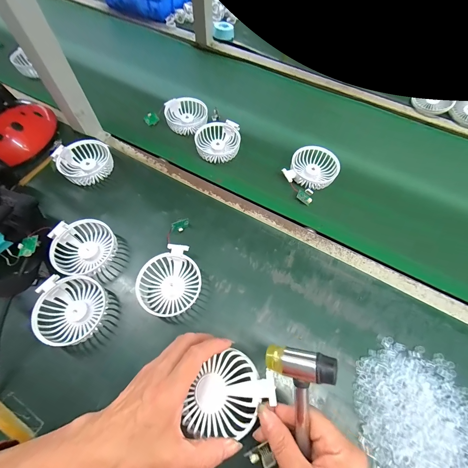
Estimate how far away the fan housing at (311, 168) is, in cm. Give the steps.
Edge pixels: (282, 169), (340, 169)
Actual span: about 11.4 cm
Span in pixels = 340 - 282 = 58 px
Focal length: about 240 px
Distance from the camera = focal length * actual span / span in pixels = 240 * 11.4 / 58 = 47.2 cm
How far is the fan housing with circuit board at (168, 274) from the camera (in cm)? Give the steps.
Edge pixels: (188, 221), (135, 296)
Actual span: about 13.7 cm
Span in pixels = sqrt((188 - 135)^2 + (296 - 221)^2) = 92 px
Distance from the camera = focal length * actual span / span in pixels = 240 * 13.7 / 92 = 35.7 cm
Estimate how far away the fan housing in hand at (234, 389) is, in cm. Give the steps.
Edge pixels: (183, 403), (276, 403)
Actual span: about 9.4 cm
Span in pixels = 276 - 183 = 93 px
Distance from the camera = focal length * actual span / span in pixels = 240 * 9.4 / 93 = 24.3 cm
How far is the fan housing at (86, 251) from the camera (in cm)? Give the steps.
Edge pixels: (49, 248), (117, 249)
Actual span: about 10.6 cm
Span in pixels = sqrt((117 - 49)^2 + (249 - 248)^2) = 68 px
Distance from the camera = focal length * actual span / span in pixels = 240 * 10.6 / 68 = 37.4 cm
